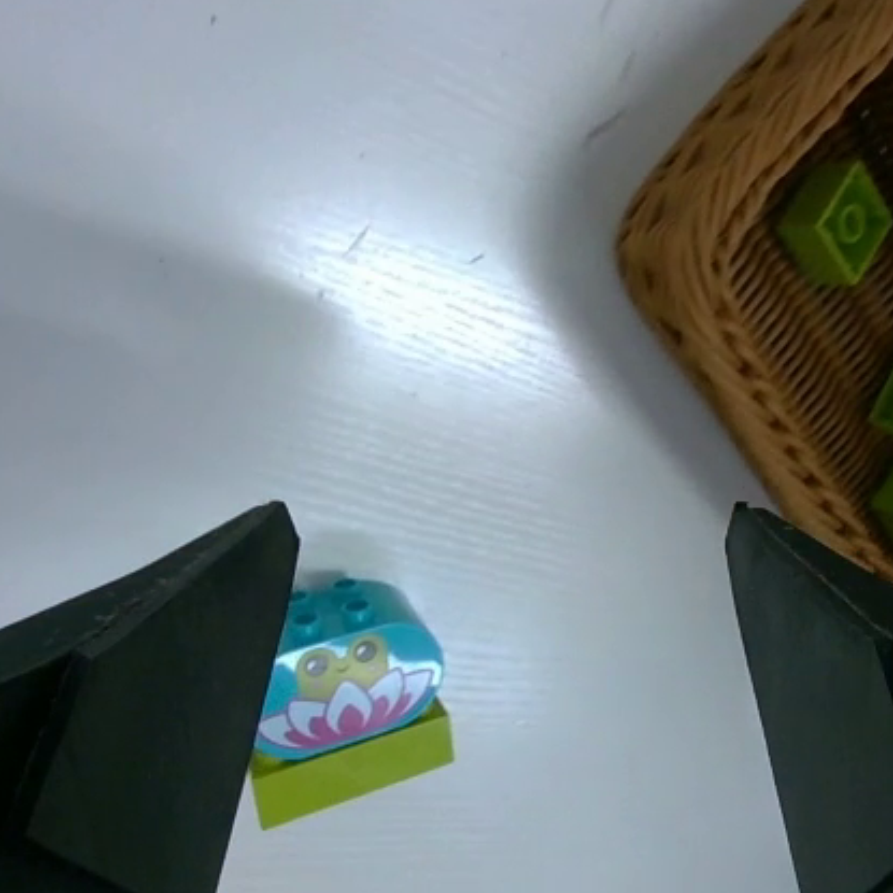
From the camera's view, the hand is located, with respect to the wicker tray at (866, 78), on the left.
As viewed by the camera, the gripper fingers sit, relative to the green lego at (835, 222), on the left.
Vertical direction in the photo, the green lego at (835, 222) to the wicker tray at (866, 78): up.
